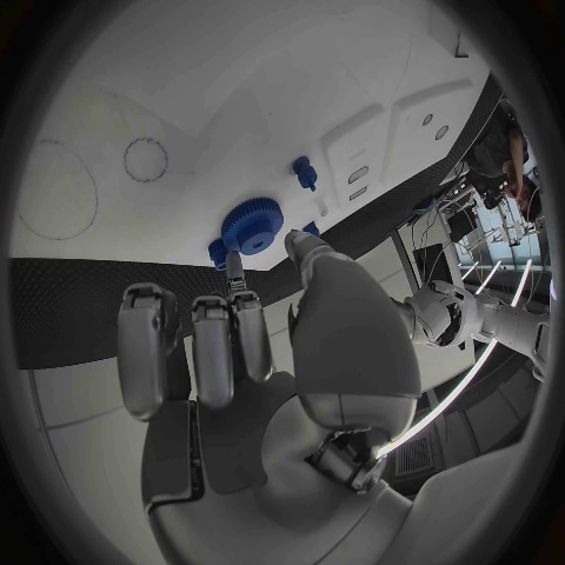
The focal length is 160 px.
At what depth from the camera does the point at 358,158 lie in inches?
4.56

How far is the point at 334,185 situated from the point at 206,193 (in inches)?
4.81

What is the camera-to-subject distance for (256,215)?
0.427 feet

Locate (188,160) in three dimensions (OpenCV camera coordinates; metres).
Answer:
(-0.051, -0.056, 0.071)

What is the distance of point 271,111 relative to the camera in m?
0.067

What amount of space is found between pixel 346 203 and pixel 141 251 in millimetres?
231

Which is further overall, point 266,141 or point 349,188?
point 349,188

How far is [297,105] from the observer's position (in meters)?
0.068

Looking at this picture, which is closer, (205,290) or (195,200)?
(195,200)

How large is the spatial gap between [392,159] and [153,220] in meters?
0.237

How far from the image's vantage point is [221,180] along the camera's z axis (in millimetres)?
96

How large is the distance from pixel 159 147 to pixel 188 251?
9.9 cm

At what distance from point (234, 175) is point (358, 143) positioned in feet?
0.325

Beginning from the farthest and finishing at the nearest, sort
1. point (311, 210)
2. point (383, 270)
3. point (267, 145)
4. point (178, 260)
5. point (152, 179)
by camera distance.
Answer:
point (383, 270) → point (311, 210) → point (178, 260) → point (267, 145) → point (152, 179)

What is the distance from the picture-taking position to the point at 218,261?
155mm

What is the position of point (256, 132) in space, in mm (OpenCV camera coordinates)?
(-13, -70, 76)

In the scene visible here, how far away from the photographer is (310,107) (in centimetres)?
7.1

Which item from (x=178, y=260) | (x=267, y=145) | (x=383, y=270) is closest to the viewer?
(x=267, y=145)

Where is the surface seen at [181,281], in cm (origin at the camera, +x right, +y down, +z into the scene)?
(-14.1, -0.1, 20.6)

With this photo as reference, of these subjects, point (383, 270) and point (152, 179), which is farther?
point (383, 270)

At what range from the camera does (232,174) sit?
3.77 inches

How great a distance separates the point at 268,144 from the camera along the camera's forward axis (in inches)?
3.41

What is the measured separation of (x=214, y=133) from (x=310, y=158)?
0.075 metres
